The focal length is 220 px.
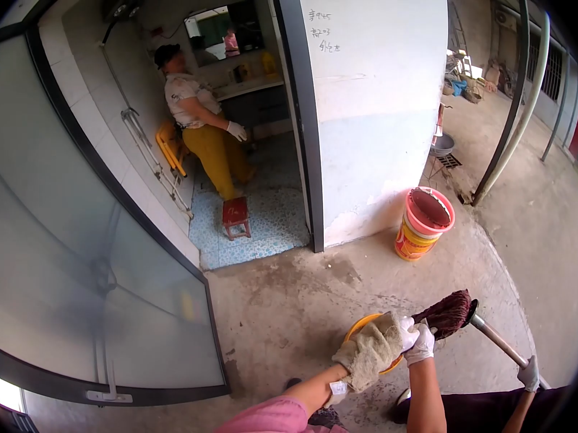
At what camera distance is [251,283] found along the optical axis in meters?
1.51

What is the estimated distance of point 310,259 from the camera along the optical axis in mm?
1587

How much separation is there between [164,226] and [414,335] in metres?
1.35

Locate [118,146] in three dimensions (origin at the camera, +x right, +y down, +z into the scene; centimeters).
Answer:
(-85.9, -35.9, 84.2)

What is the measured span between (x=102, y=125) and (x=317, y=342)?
1.66m

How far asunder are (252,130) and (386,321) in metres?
2.33

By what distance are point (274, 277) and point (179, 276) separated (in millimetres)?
675

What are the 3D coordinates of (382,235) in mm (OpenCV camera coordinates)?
(729, 147, 1622)

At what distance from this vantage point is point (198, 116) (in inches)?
47.56

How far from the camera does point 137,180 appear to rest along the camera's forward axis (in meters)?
1.01

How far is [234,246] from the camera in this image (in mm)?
1731

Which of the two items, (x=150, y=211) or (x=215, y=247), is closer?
(x=150, y=211)

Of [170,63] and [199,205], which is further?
[199,205]

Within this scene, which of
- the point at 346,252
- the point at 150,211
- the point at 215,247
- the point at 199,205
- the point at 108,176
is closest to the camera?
the point at 108,176

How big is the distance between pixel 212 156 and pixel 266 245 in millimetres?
792

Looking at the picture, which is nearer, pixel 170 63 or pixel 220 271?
pixel 170 63

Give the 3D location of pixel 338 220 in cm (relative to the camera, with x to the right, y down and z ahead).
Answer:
(31.0, 2.5, 137.6)

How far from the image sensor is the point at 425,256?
147.2 cm

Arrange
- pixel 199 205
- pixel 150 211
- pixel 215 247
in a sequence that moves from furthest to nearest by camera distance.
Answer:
pixel 199 205 > pixel 215 247 > pixel 150 211

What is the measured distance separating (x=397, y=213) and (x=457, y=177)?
1.32 m

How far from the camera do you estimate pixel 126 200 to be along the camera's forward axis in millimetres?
834

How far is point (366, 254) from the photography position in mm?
1561

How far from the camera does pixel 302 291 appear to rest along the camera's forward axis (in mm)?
1450
